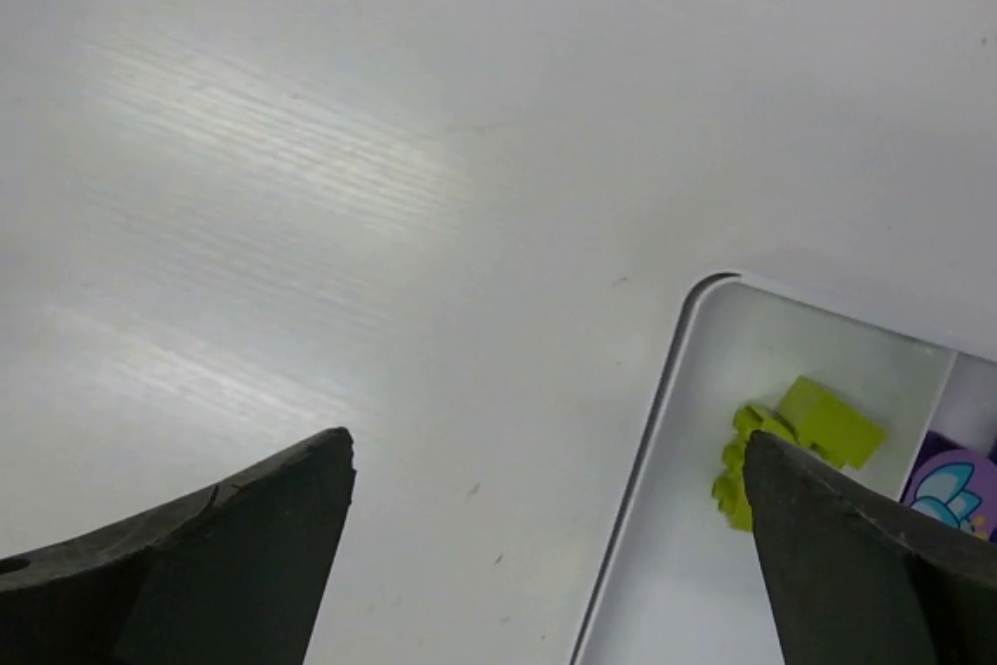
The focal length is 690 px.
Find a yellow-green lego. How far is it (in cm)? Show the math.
Pixel: (825, 423)
Edges: (785, 397), (869, 456)
Apparent size = √((869 − 785)² + (456 − 397)²) = 103 px
Actual size ≈ 4.0 cm
Depth = focal length × actual size ÷ apparent size = 690 × 4.0 ÷ 103 = 26.8 cm
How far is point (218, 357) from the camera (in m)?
0.30
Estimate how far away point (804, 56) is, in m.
0.28
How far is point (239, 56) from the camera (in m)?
0.28
